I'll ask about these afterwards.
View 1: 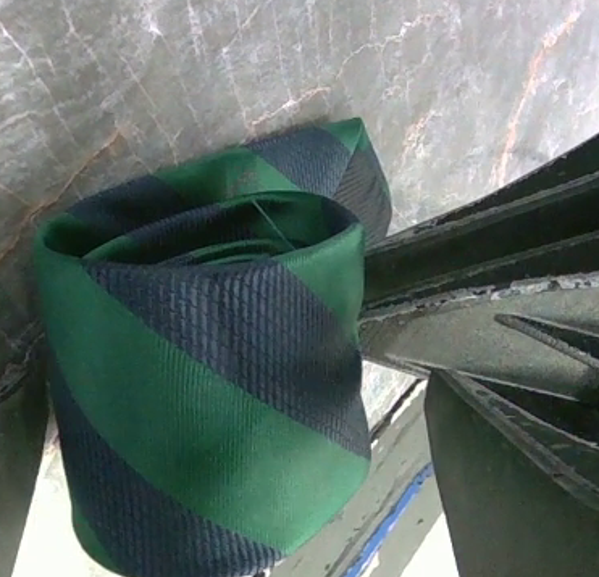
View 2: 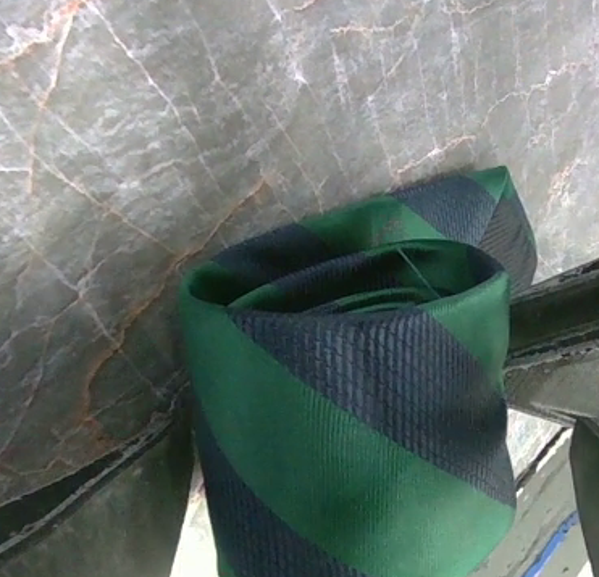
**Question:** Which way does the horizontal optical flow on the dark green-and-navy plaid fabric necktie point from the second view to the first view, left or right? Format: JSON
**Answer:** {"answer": "left"}

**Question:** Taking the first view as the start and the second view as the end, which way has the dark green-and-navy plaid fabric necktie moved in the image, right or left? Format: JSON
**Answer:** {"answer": "right"}

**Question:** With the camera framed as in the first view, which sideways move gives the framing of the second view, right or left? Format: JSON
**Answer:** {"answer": "left"}

